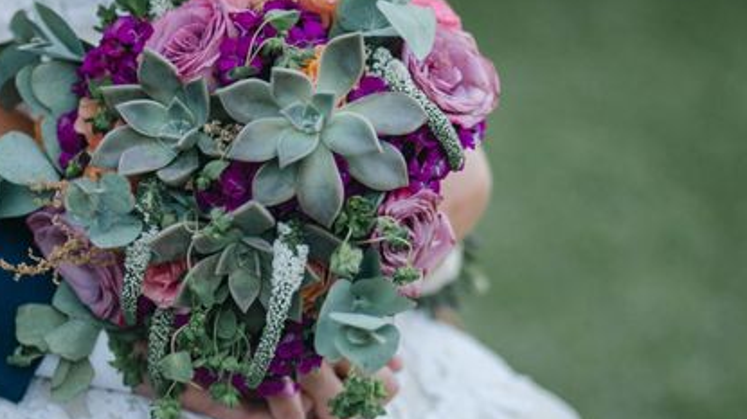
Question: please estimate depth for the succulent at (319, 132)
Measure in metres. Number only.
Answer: 0.885

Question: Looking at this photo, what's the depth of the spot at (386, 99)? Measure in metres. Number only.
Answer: 0.891

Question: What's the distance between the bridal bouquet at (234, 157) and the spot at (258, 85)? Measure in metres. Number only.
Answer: 0.037

